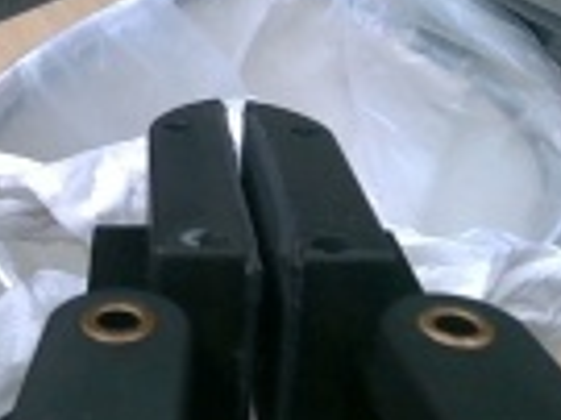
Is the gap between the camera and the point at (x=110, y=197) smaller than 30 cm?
Yep.
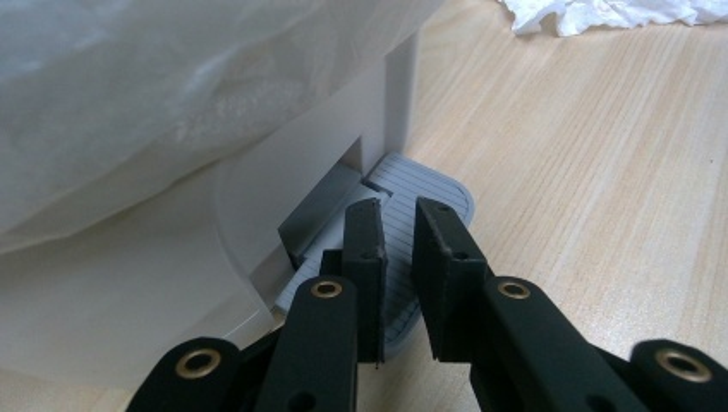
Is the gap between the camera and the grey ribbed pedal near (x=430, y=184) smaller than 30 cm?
Yep.
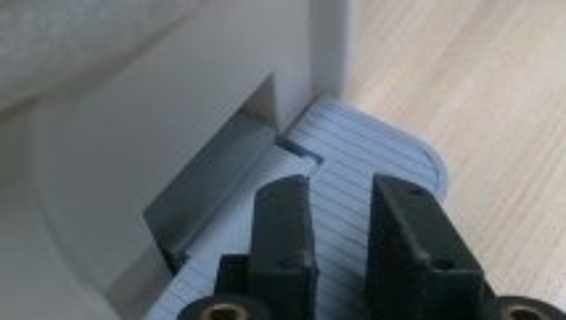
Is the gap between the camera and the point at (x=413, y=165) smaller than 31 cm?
Yep.
